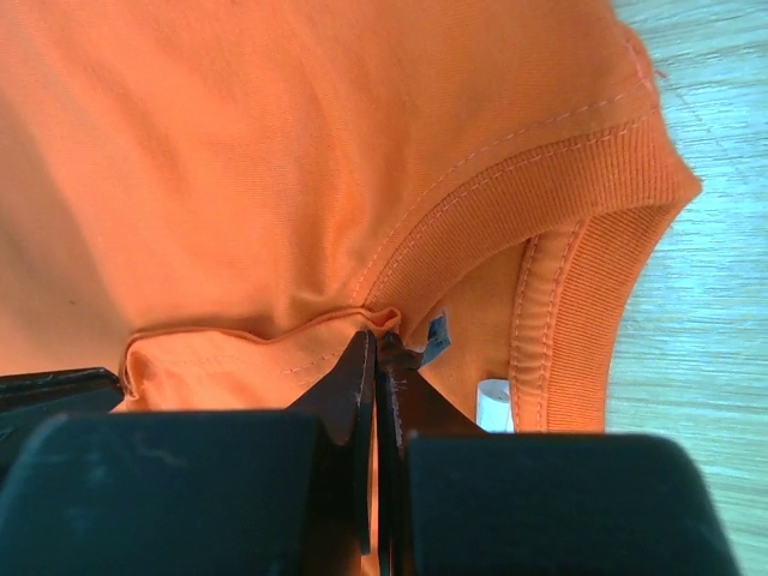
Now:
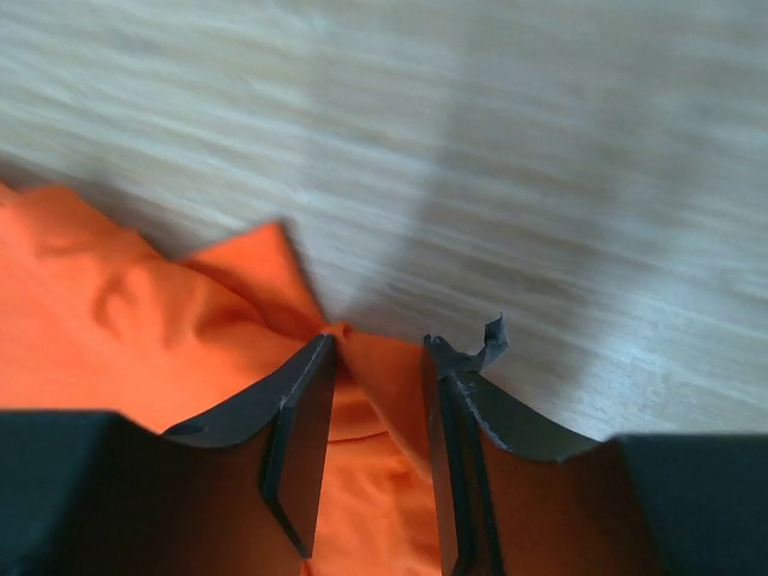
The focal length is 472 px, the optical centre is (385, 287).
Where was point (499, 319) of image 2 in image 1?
moved
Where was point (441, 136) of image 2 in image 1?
out of view
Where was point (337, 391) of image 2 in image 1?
moved
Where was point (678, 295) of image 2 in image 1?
out of view
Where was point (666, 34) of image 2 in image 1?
out of view
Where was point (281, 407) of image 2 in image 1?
on the gripper
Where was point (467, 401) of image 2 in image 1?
on the gripper
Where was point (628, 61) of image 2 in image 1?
out of view
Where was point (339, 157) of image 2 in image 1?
out of view
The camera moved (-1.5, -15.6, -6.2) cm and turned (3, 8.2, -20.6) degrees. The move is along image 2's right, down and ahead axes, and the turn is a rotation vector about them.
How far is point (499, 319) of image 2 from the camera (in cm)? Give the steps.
Same point in image 1: it moved, so can't triangulate
Depth ≈ 14.1 cm
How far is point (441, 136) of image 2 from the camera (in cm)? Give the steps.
Same point in image 1: out of view, so can't triangulate
Depth ≈ 13.3 cm
